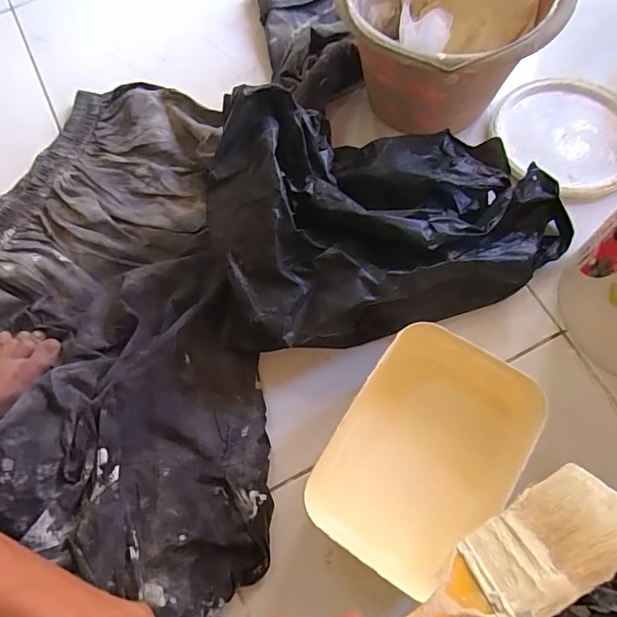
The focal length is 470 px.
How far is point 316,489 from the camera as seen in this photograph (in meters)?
0.434

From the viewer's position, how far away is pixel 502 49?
429 millimetres

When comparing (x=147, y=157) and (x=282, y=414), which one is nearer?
(x=282, y=414)

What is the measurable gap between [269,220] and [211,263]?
0.097 m

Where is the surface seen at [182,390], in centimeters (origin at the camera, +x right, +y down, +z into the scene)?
(-12.8, 8.3, 47.8)

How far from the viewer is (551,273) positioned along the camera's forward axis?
0.510 m

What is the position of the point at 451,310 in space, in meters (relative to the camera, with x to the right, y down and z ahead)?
(0.151, 0.002, 0.499)

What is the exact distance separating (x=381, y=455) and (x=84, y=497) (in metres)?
0.281

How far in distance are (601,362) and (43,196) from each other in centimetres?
67.0

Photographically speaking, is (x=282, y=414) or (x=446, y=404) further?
(x=282, y=414)

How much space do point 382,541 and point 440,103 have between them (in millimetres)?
457

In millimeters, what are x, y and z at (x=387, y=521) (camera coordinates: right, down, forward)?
(70, 189, 420)

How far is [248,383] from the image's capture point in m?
0.487

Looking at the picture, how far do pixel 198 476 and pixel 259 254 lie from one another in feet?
0.712

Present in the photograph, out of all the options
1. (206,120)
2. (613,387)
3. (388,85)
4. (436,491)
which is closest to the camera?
(436,491)

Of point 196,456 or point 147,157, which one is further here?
point 147,157

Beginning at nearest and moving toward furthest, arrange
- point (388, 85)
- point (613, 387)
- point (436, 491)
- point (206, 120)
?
point (436, 491), point (613, 387), point (388, 85), point (206, 120)

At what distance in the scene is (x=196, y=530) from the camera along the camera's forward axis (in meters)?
0.419

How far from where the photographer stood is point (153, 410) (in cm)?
46.9

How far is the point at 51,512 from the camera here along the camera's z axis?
1.435 feet

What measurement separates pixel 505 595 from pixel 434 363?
0.225 meters

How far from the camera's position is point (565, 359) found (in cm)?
48.6

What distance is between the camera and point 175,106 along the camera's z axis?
0.623m
